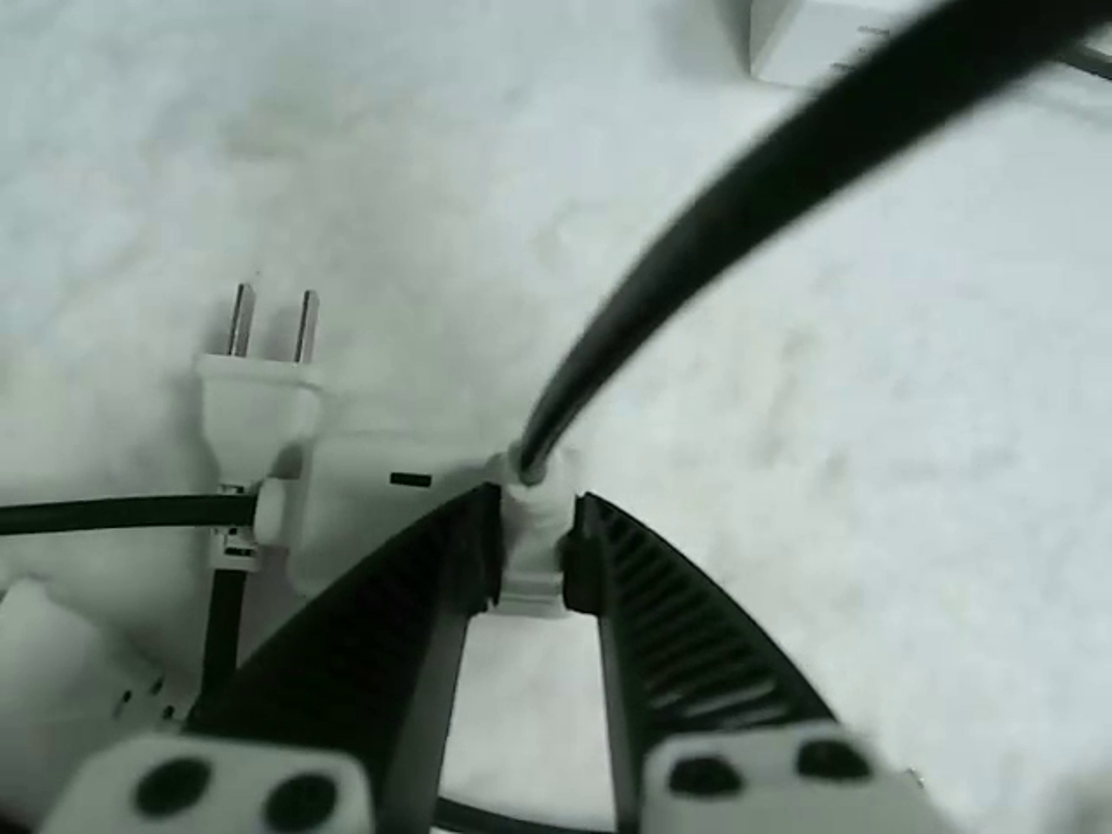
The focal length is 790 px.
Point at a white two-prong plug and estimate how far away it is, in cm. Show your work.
Location: (261, 403)
Edges: (203, 430), (315, 425)
Span in the image = sqrt((315 - 203)^2 + (430 - 425)^2) = 112 px
Physical span: about 2.1 cm
Distance from the camera = focal length * physical span / span in the image = 790 * 2.1 / 112 = 14.8 cm
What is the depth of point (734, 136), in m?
0.180
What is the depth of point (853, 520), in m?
0.159
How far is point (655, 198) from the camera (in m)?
0.175
